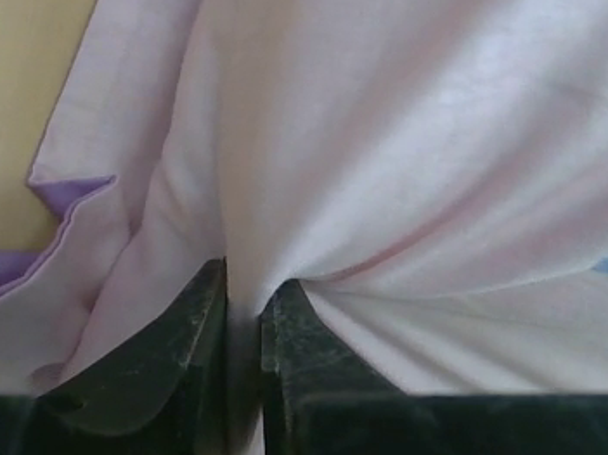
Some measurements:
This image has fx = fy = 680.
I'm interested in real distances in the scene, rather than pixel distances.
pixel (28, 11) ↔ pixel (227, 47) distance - 0.050 m
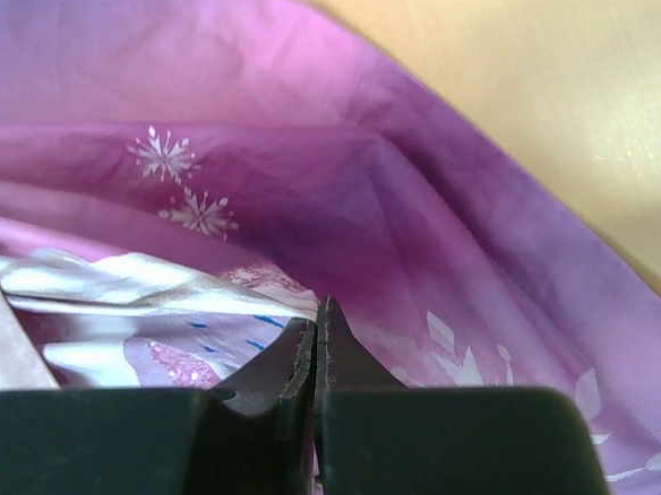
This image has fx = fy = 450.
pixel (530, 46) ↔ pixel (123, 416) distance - 0.207 m
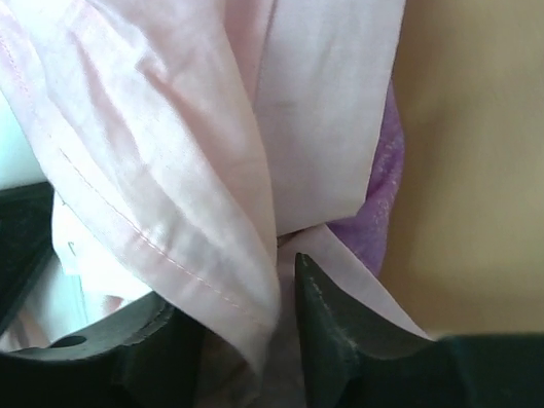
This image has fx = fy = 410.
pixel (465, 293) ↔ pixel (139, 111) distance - 0.170 m
